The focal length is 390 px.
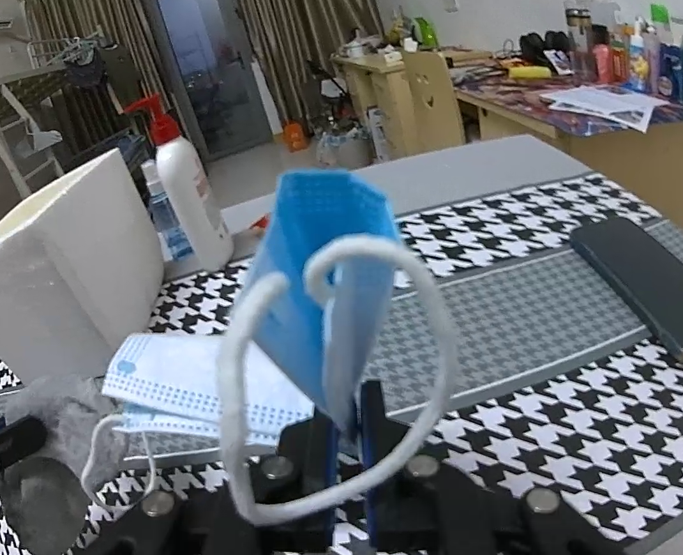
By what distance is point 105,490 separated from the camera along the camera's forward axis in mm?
209

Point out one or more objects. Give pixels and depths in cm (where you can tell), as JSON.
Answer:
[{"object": "blue face mask", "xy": [322, 264]}, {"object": "sock", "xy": [57, 405], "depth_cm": 16.0}, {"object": "cluttered desk", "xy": [590, 111], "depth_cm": 59.4}, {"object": "dark phone", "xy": [652, 289], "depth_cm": 22.0}]

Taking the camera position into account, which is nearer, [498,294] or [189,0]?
[498,294]

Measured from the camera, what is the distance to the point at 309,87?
10.210ft

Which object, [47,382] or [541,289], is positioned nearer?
[47,382]

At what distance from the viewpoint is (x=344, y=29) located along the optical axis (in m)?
3.166

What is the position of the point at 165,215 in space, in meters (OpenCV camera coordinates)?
(-0.212, -0.076, 0.434)

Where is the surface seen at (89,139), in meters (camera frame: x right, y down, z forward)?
(-2.584, -1.436, 3.233)

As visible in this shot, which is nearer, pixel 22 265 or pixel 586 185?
pixel 22 265

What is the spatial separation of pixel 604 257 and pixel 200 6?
4076mm

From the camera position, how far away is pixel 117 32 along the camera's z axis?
273.9 cm

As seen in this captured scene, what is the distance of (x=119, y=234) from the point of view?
1.121 ft

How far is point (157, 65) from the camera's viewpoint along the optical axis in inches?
120.52

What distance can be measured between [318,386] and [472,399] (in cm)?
15.8

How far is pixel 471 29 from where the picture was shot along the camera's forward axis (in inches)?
66.05

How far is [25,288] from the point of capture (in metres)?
0.246

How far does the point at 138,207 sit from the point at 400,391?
1.110 ft

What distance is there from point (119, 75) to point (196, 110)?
3.138 ft
